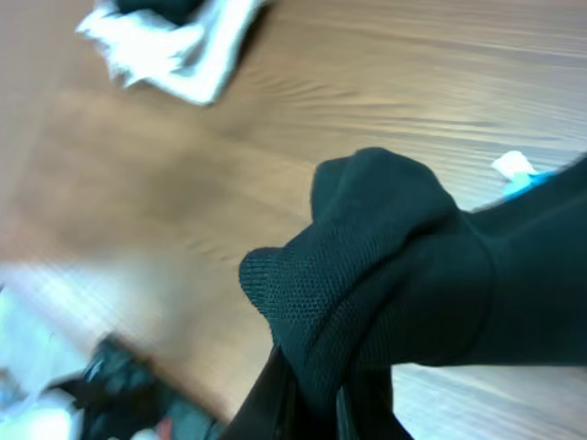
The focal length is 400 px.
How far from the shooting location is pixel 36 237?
812mm

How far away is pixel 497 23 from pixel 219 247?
0.481 meters

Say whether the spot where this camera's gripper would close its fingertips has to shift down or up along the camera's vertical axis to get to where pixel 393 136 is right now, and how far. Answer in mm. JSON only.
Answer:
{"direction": "up", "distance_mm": 144}

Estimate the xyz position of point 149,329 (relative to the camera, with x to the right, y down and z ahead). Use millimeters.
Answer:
(-226, 173, 638)

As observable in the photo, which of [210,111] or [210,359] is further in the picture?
[210,111]

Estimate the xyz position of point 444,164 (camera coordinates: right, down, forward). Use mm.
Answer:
(186, -68, 476)

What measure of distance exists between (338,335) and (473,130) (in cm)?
45.8

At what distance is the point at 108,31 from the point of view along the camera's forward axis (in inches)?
24.77

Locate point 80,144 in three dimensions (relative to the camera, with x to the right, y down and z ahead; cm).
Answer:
(-42.0, -14.9, 80.2)

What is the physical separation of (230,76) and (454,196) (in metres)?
0.410

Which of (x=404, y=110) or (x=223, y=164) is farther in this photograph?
(x=223, y=164)

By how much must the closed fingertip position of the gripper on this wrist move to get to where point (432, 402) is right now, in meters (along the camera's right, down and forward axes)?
(0.151, 0.171, 0.341)

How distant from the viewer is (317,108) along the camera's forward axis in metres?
0.572

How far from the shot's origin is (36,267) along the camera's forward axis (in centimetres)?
79.6

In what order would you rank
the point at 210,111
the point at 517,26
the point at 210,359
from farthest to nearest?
the point at 210,111 → the point at 210,359 → the point at 517,26

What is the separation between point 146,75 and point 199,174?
0.575ft

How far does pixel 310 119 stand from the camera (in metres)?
0.574

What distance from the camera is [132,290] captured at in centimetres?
66.9

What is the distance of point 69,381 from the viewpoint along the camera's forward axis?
18.83 inches

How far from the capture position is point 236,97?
0.642 meters

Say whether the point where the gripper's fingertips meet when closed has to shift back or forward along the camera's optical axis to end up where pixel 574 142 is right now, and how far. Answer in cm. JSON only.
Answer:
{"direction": "forward", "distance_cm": 32.2}

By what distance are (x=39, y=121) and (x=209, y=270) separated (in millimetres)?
571

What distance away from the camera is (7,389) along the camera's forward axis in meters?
0.766

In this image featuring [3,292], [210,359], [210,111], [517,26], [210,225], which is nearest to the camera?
[517,26]

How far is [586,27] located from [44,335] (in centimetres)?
95.5

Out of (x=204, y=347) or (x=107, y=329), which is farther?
(x=107, y=329)

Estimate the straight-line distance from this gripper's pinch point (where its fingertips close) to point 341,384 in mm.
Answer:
23
